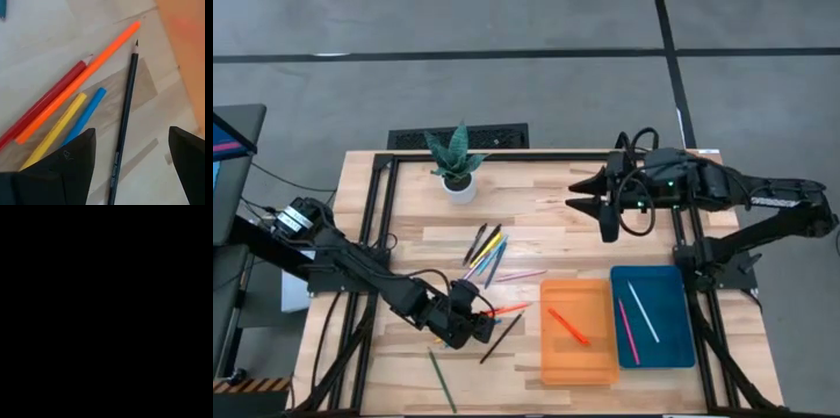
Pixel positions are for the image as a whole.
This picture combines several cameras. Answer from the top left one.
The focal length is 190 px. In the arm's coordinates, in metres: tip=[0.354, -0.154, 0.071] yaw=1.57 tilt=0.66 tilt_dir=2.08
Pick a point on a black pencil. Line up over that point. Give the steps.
Black pencil: pixel (124, 113)
Spot straight below the gripper: (82, 121)
Offset right in the image ~ 0.046 m
Offset up in the image ~ 0.004 m
Image right, in the arm's axes = (cos(yaw), sin(yaw)) = (cos(1.57), sin(1.57)) = (0.001, 1.000)
Image up, in the arm's axes = (-sin(yaw), cos(yaw)) = (-1.000, 0.001)
Move = offset right * image right + offset up * image up = 0.046 * (0.001, 1.000) + 0.004 * (-1.000, 0.001) = (-0.004, 0.046) m
New position = tip + move = (0.354, -0.154) + (-0.004, 0.046) = (0.350, -0.108) m
Length of the move = sqrt((-0.004)**2 + 0.046**2) = 0.046 m
Already lined up (within 0.02 m)? 0.046 >= 0.02, so no
